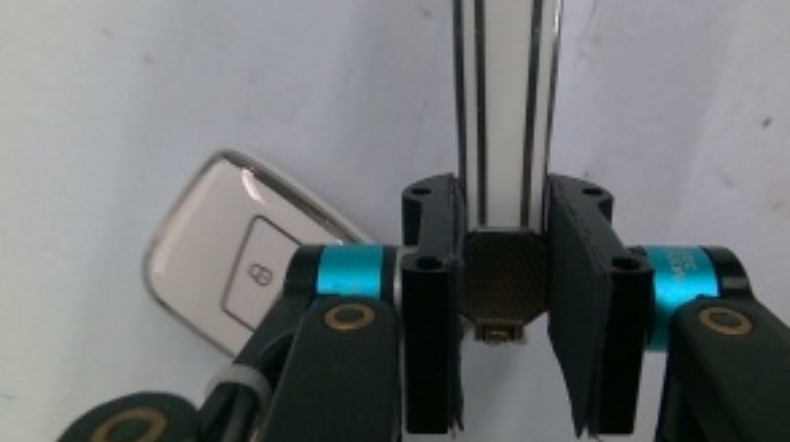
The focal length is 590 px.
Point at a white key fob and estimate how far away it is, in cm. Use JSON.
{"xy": [244, 216], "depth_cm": 12.7}
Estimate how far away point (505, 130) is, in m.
0.081
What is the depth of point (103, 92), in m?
0.144
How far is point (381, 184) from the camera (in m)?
0.140
